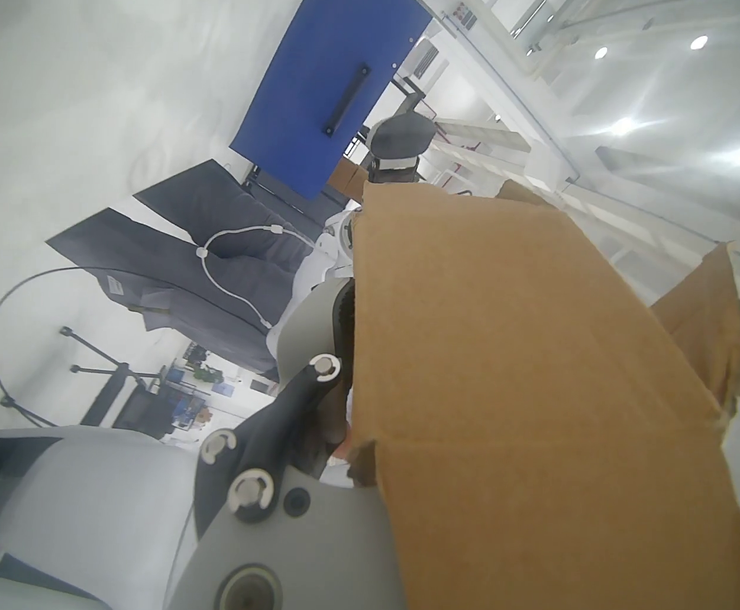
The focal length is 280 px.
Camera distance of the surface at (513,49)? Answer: Estimated at 180.9 inches.
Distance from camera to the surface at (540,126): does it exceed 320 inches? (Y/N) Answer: N
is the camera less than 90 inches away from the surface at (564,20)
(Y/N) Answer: N
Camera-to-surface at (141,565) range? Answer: The surface at (141,565) sits about 10.5 inches away.
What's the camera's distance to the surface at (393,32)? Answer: Looks like 18.8 inches.
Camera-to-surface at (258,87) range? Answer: Approximately 18.0 inches.
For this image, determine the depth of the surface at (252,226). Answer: I'd say 30.0 inches.
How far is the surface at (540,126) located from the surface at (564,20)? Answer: Roughly 71.9 inches.
